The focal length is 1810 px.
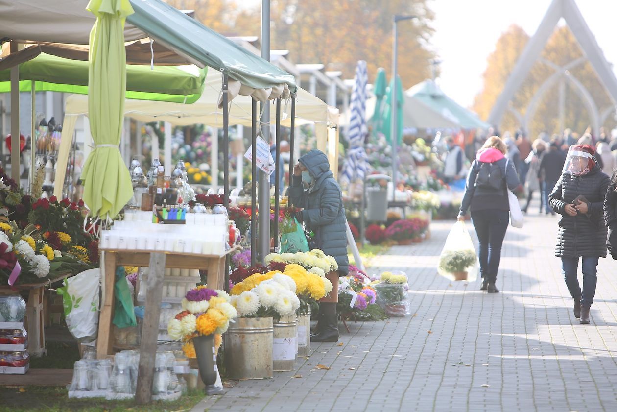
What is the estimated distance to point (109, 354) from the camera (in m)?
12.6

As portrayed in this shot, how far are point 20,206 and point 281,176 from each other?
46.2 ft

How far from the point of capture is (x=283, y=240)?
17.6m

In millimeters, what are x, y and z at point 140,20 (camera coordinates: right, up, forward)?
(-1160, 1280, 12490)

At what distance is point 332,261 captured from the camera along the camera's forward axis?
16.1 metres

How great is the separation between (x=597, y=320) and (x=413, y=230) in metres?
17.2

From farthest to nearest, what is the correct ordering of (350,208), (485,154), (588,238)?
1. (350,208)
2. (485,154)
3. (588,238)

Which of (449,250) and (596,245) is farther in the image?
(449,250)

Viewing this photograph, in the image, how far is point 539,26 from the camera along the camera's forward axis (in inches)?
2876

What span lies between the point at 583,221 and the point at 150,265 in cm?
707

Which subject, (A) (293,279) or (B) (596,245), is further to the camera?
(B) (596,245)

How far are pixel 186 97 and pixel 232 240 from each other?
8353 mm

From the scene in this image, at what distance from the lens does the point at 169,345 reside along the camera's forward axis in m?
12.9

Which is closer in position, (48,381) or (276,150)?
(48,381)

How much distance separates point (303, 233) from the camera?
1747 centimetres

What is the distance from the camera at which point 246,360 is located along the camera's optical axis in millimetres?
13498

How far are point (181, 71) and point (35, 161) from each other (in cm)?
307

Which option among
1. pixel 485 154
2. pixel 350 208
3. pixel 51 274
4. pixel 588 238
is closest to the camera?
pixel 51 274

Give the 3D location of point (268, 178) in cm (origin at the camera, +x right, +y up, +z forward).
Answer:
(-40, 28, 1828)

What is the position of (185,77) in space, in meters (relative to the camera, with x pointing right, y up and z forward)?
(-1.30, 1.36, 19.24)

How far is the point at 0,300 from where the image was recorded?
538 inches

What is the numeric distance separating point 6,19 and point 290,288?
3.16 metres

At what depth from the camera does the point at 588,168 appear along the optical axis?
59.3 ft
